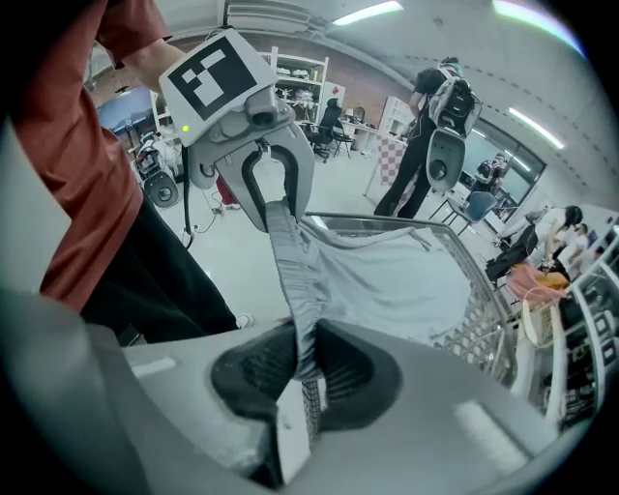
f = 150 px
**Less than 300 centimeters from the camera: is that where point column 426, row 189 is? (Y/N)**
Y

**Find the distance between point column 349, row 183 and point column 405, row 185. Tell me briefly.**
Roughly 114.9 centimeters in a straight line.

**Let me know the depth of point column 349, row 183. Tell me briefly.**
Roughly 216.9 centimeters from the viewpoint.

